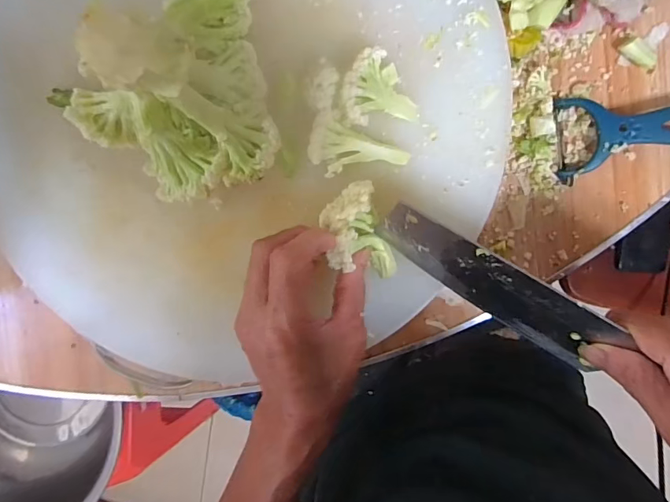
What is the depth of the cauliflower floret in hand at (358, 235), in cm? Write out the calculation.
Opposite edges: (356, 180), (386, 278)
Real size ≈ 7.2 cm
Size in the image = √((386 - 356)² + (278 - 180)²) = 102 px
Focal length ≈ 440 px
Distance = focal length · real size / size in the image = 440 · 7.2 / 102 = 31.1 cm
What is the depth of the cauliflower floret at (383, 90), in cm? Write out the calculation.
Opposite edges: (366, 47), (365, 125)
Real size ≈ 5.4 cm
Size in the image = √((366 - 365)² + (125 - 47)²) = 78 px
Distance = focal length · real size / size in the image = 440 · 5.4 / 78 = 30.5 cm
